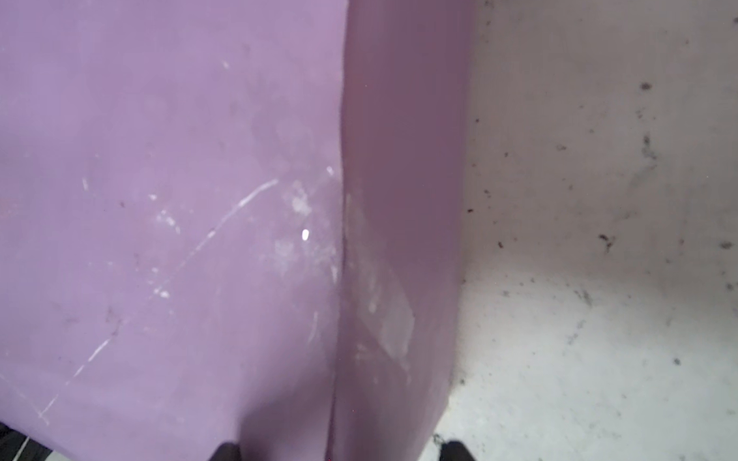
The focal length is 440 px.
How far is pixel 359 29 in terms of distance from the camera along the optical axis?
0.071 m

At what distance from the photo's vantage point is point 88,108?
0.094 meters

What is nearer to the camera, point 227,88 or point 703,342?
point 227,88

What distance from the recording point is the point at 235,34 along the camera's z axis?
0.076 meters

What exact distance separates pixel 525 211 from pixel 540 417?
0.062m

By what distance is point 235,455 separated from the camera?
0.088 metres

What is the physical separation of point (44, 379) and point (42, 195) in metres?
0.048

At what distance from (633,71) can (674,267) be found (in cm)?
5.1

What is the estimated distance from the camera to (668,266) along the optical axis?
5.01 inches

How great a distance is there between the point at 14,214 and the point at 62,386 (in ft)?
0.148

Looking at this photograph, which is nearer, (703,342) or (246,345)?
(246,345)

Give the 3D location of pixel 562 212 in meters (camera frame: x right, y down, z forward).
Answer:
(0.057, -0.005, 0.135)

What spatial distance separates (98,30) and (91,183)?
0.032m

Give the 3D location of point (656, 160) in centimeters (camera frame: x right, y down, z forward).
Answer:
(7.8, -1.8, 12.5)

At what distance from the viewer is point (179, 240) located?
8.8 cm

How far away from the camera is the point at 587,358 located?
13.8 cm

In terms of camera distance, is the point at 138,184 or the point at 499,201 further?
the point at 499,201

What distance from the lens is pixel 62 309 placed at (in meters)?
0.108

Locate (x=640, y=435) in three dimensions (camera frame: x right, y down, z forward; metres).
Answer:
(0.079, 0.056, 0.136)

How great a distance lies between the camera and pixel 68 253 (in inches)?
4.08

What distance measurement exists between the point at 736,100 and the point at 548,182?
4.7 centimetres
